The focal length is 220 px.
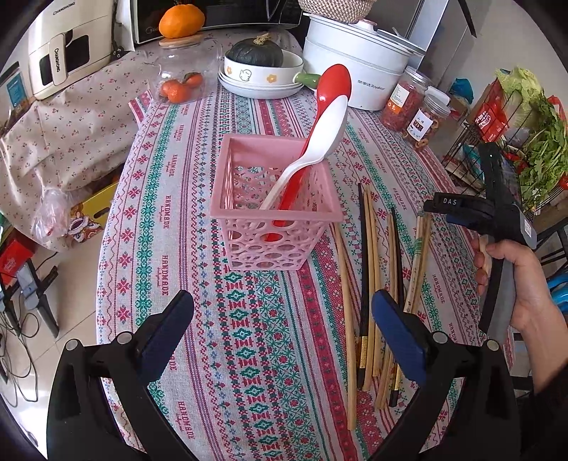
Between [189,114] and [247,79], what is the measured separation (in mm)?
115

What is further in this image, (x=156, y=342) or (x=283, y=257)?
(x=283, y=257)

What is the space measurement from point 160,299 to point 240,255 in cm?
9.1

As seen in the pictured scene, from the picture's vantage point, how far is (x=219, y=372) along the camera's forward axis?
15.2cm

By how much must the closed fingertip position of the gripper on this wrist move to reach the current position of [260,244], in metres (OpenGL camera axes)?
(-0.017, 0.025, -0.027)

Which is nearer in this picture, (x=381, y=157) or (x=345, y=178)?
(x=345, y=178)

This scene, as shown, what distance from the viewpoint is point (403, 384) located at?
0.532 feet

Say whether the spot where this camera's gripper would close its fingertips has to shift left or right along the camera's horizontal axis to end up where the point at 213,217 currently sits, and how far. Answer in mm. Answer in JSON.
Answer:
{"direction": "left", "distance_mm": 37}

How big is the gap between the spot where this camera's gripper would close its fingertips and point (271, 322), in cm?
7.1

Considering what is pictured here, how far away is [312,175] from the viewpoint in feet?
0.532

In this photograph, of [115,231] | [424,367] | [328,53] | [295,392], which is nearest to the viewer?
[424,367]

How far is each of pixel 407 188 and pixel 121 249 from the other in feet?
1.312

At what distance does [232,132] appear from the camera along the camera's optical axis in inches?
11.50

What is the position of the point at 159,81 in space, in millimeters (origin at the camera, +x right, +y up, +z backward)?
(-221, 267, -273)

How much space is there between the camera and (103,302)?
15.6cm

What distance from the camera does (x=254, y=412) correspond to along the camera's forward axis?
0.139 meters

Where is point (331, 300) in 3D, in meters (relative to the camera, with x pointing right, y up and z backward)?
(0.046, -0.066, -0.201)

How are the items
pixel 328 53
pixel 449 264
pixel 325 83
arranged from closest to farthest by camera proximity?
pixel 325 83 < pixel 449 264 < pixel 328 53

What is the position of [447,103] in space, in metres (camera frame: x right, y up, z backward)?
(0.461, 0.363, -0.406)

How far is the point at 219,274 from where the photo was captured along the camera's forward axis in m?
0.198

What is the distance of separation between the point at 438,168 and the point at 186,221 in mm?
468

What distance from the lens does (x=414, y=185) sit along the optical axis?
31.5cm

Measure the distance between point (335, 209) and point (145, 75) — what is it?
535 millimetres

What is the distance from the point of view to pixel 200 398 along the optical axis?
137 millimetres

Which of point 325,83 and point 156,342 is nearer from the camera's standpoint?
point 156,342

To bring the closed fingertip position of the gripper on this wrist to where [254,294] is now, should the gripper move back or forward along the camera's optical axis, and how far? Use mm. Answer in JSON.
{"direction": "forward", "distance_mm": 63}
